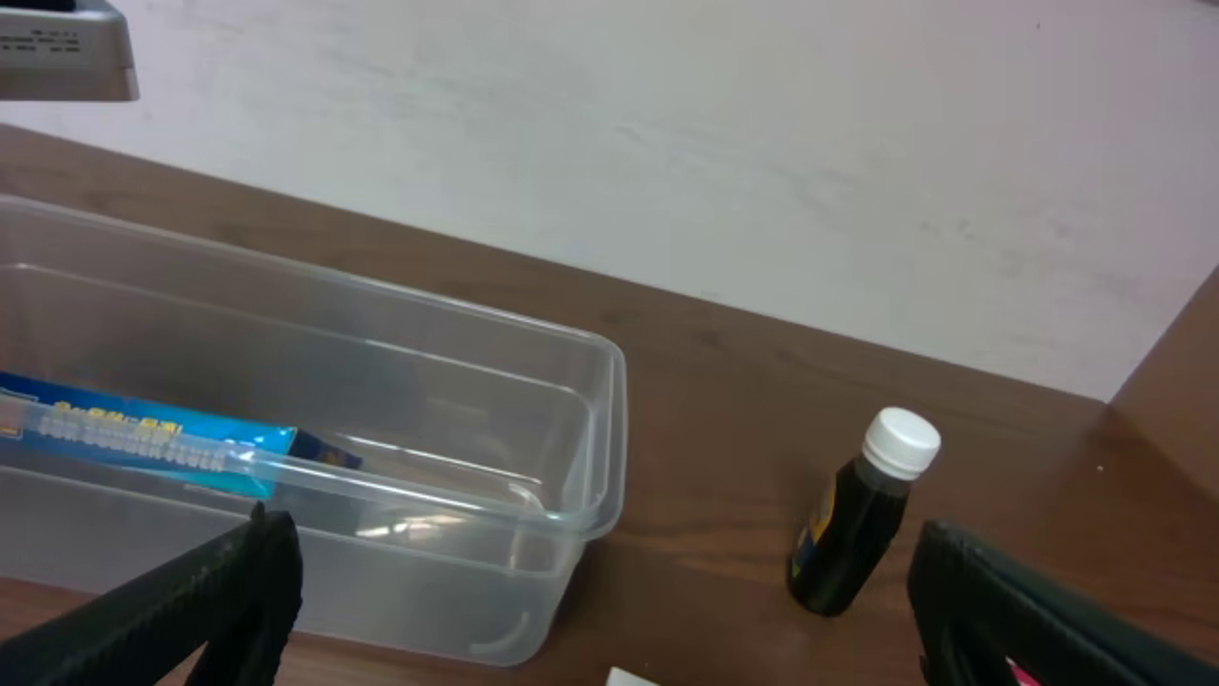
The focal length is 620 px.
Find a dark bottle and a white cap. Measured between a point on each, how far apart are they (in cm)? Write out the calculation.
Dark bottle: pixel (848, 532), depth ~ 29.6 cm
White cap: pixel (903, 437), depth ~ 27.8 cm
Offset in the image plane ~ 5.2 cm
Depth offset = 29.6 - 27.8 = 1.8 cm
Straight-line distance = sqrt(offset in the image plane**2 + depth offset**2) = sqrt(5.2**2 + 1.8**2) = 5.5 cm
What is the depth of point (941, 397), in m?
0.578
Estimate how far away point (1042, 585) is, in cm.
6.9
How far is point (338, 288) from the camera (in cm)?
29.7
